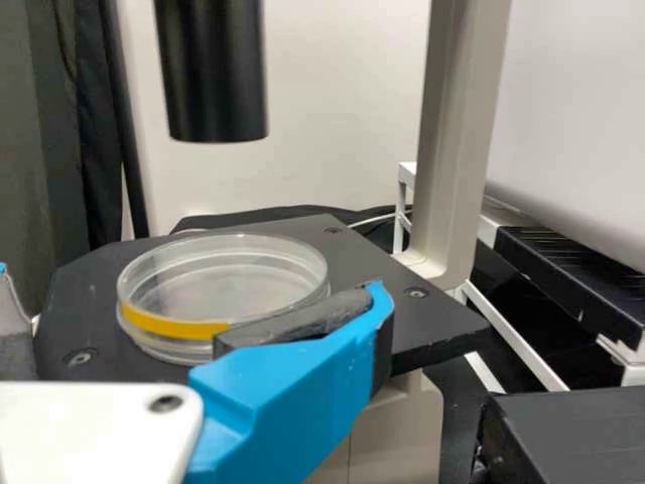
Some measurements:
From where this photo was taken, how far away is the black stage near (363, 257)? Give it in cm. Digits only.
27.2

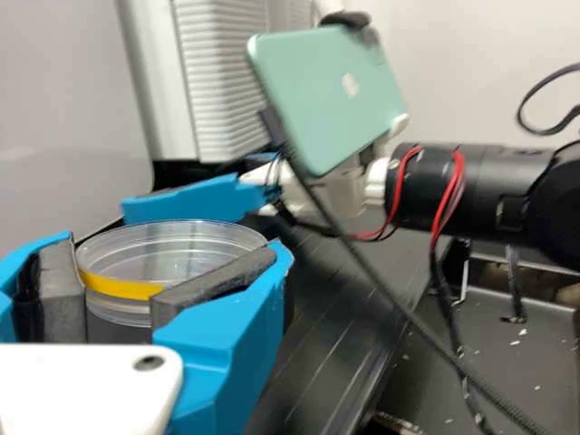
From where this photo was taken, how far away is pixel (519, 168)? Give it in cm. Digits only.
19.3

